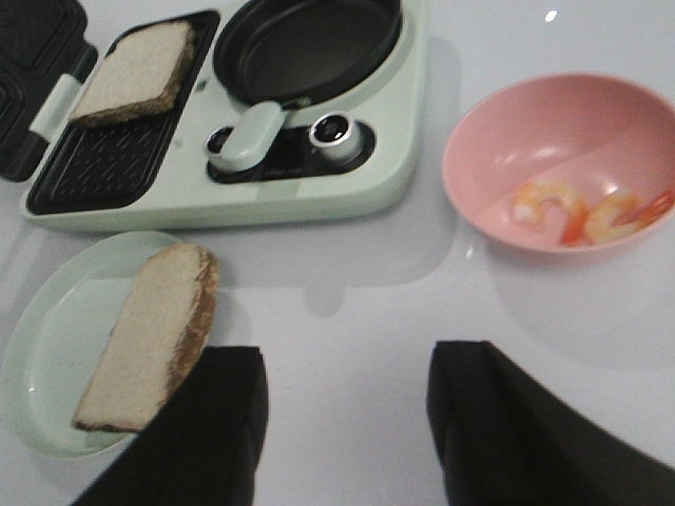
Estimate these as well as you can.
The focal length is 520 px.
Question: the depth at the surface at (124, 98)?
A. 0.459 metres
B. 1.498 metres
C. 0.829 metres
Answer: A

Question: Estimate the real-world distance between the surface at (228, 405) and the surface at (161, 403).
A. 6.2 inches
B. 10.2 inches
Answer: B

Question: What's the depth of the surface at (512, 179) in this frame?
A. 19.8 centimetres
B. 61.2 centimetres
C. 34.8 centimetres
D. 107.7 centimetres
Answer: C

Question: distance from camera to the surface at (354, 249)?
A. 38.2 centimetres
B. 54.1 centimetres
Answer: A

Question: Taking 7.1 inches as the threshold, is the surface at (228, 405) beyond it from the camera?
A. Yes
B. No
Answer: B

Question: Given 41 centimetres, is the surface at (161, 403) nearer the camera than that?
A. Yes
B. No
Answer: A

